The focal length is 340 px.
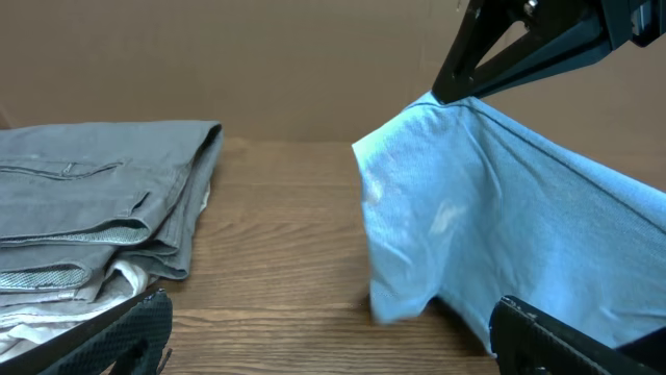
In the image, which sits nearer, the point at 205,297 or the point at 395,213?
the point at 395,213

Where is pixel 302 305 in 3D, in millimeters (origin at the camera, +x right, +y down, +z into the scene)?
(-29, 103, 299)

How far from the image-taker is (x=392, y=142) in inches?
7.93

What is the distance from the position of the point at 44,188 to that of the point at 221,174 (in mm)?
212

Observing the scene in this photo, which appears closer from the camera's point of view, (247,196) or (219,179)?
(247,196)

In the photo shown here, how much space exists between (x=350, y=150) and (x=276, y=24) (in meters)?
0.230

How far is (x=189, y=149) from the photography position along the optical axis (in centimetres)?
35.7

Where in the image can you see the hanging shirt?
(489,208)

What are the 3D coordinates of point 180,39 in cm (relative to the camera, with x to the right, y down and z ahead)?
(-23.0, -22.3, 50.0)

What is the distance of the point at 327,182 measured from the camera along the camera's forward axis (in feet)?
1.603

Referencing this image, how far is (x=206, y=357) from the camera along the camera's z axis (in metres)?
0.250

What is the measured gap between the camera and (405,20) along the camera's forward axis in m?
0.517

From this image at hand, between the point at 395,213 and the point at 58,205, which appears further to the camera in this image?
the point at 58,205

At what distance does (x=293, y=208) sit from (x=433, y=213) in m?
0.235

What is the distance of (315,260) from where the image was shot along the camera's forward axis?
0.350 meters

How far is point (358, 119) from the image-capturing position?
60.1 centimetres

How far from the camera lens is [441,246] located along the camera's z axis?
0.239 metres

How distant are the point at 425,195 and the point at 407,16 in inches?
15.94
